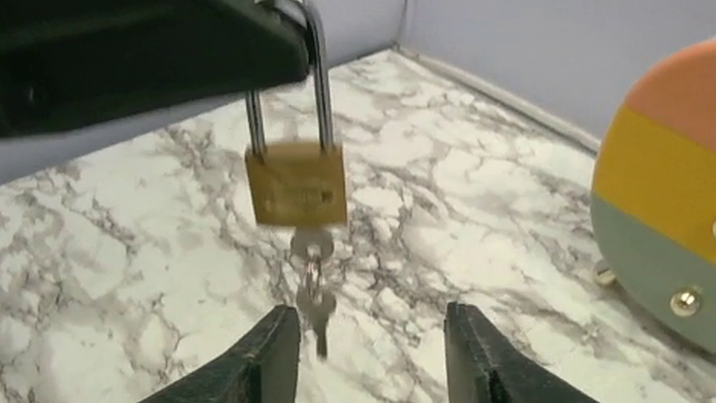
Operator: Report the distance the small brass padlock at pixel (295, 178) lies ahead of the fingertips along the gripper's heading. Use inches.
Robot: About 2.1 in, forward only.
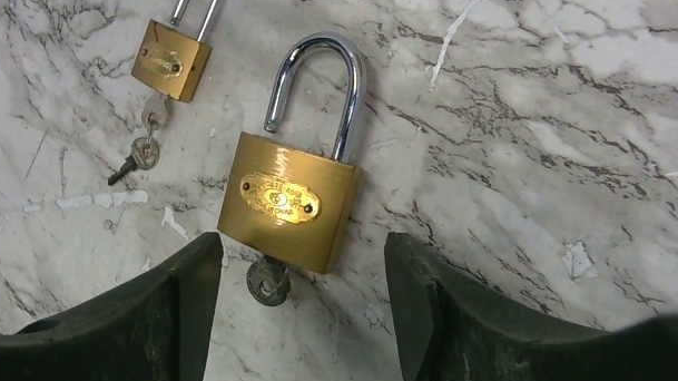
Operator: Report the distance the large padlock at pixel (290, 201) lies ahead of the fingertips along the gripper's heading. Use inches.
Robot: About 0.5 in, forward only.
